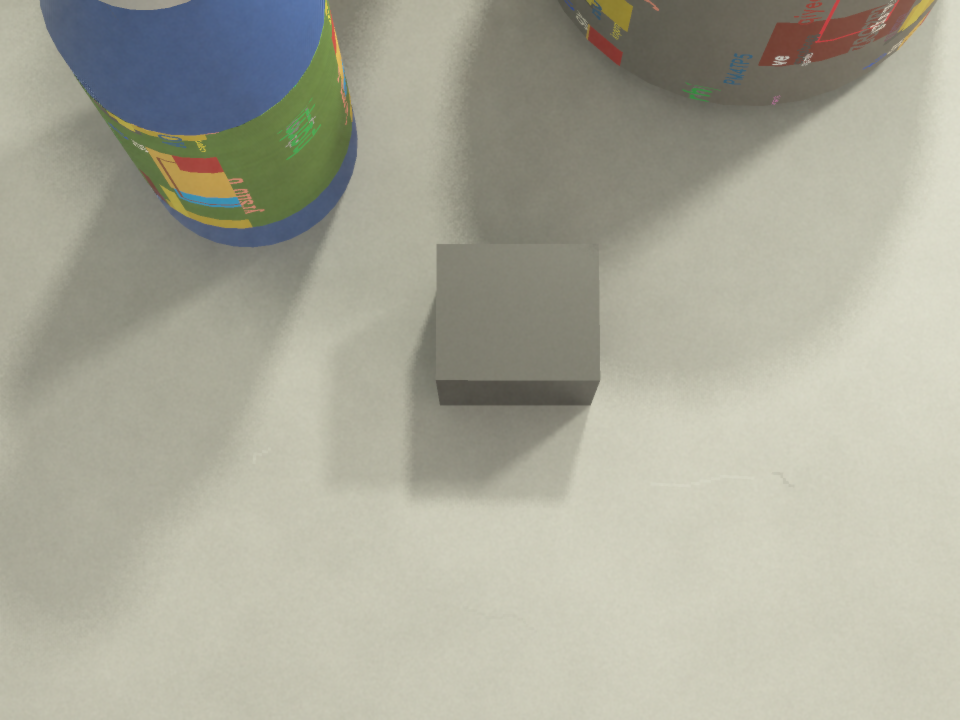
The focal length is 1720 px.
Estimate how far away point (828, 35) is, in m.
0.307
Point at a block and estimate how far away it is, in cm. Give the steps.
Pixel: (517, 324)
Endpoints: (436, 324), (599, 324)
Size in the image = 599 - 436 = 163 px
Physical size: about 2.9 cm
Distance = focal length * physical size / size in the image = 1720 * 2.9 / 163 = 30.6 cm
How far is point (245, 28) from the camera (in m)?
0.252
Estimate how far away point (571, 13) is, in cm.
34.2
